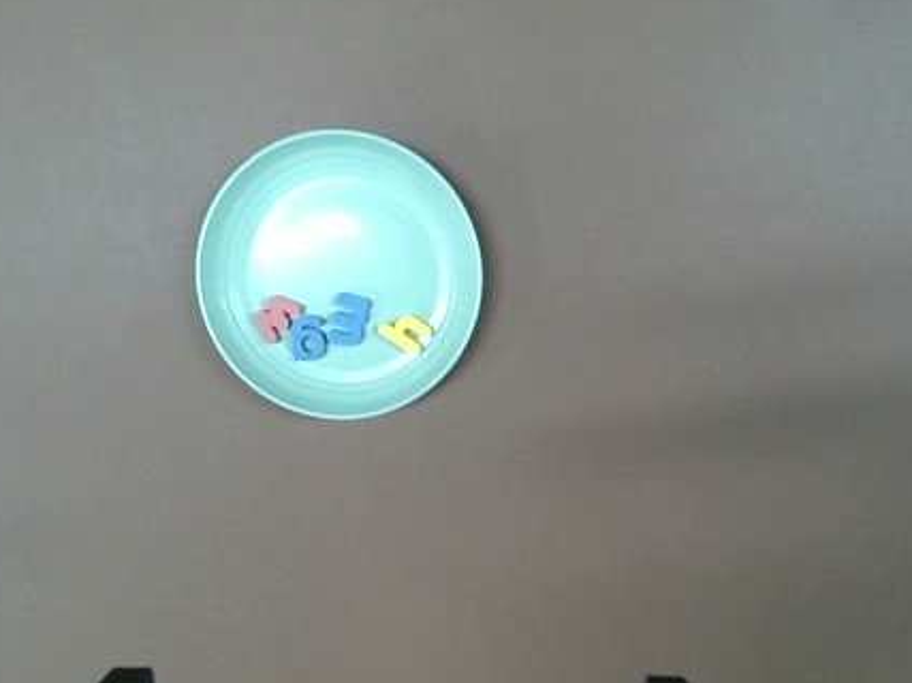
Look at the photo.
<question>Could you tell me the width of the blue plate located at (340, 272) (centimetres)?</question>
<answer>I'd put it at 20 cm.</answer>
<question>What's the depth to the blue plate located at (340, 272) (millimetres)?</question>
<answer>The depth is 593 mm.</answer>
